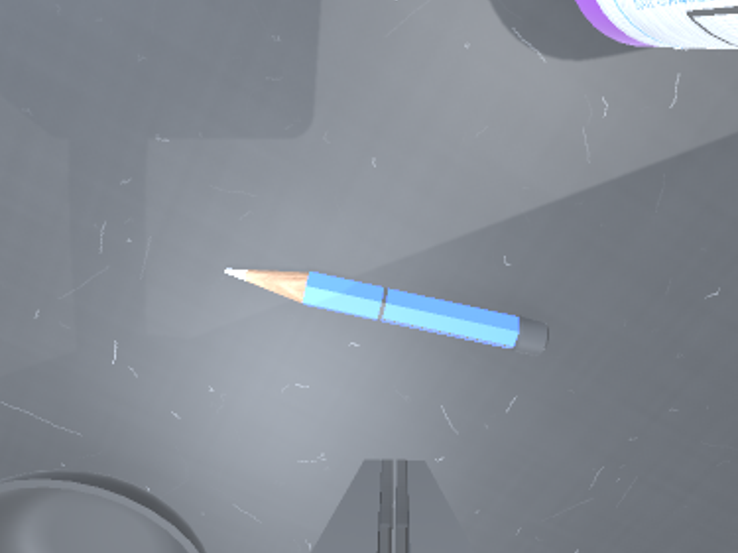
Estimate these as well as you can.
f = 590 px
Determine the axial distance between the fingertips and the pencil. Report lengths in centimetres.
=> 4.8
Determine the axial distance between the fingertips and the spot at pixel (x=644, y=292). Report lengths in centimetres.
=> 5.9
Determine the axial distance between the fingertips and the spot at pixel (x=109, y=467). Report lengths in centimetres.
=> 5.8
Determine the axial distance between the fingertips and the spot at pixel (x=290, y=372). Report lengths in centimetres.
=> 5.8
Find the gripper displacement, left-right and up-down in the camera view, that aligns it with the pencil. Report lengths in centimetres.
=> 0.2 right, 1.8 up
